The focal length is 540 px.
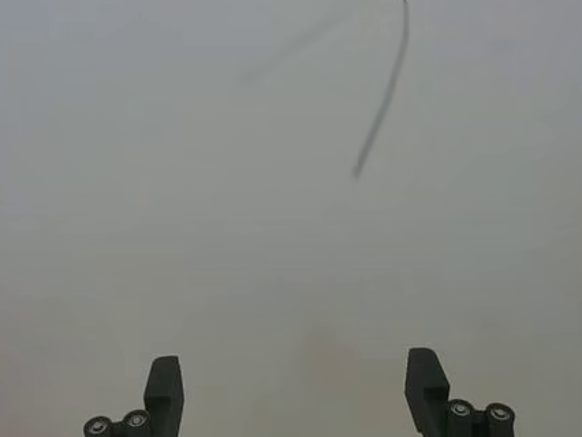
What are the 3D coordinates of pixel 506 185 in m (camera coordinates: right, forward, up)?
(0.113, 0.287, 0.017)

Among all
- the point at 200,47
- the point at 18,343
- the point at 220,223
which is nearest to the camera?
the point at 200,47

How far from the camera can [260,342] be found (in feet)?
1.079

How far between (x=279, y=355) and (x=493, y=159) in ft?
0.552

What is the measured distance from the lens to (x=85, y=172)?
311 millimetres

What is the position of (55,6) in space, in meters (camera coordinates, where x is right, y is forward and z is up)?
(-0.125, 0.287, 0.113)

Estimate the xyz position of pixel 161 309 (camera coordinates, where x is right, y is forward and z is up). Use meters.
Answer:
(-0.081, 0.330, -0.057)

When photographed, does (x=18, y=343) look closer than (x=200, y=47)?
No

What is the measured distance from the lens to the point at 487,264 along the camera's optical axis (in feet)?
0.984

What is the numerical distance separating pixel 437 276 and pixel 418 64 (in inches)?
4.54

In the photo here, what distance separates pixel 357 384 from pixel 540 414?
0.365 feet

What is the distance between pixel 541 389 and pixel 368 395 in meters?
0.102

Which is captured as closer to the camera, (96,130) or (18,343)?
(96,130)

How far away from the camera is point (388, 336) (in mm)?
319

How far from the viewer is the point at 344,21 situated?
274 mm

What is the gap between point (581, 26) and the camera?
263 mm

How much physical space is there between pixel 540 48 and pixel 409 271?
0.426ft

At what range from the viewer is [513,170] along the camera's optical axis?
0.933ft

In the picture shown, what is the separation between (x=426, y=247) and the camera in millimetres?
301

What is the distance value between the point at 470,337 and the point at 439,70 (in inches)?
5.98

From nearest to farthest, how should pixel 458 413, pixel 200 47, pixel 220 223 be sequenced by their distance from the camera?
pixel 458 413 < pixel 200 47 < pixel 220 223

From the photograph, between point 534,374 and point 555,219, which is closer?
point 555,219

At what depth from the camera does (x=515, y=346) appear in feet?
1.020
